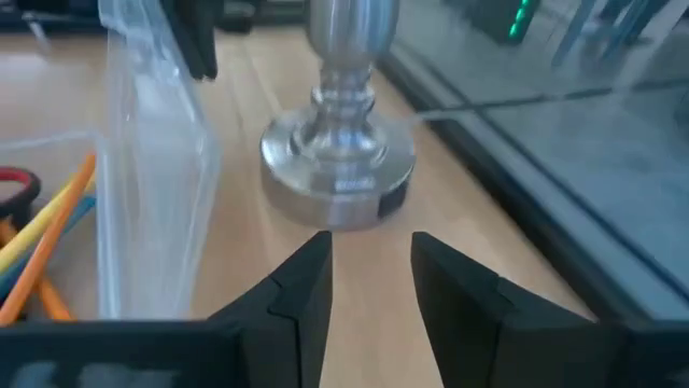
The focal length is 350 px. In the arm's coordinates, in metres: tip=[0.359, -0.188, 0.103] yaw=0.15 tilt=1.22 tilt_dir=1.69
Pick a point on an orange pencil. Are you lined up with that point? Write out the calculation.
Orange pencil: pixel (32, 274)
Where the gripper would land if lowered vertically: below the image
Offset right in the image ≈ -0.179 m
Offset up in the image ≈ 0.047 m
Image right, in the arm's axes = (cos(yaw), sin(yaw)) = (cos(0.15), sin(0.15)) = (0.989, 0.149)
Image up, in the arm's axes = (-sin(yaw), cos(yaw)) = (-0.149, 0.989)
Move = offset right × image right + offset up × image up = -0.179 × (0.989, 0.149) + 0.047 × (-0.149, 0.989) = (-0.184, 0.020) m
New position = tip + move = (0.359, -0.188) + (-0.184, 0.020) = (0.175, -0.168) m
Length of the move = √((-0.184)² + 0.020²) = 0.185 m
Lined up (within 0.02 m)? 0.185 ≥ 0.02, so no
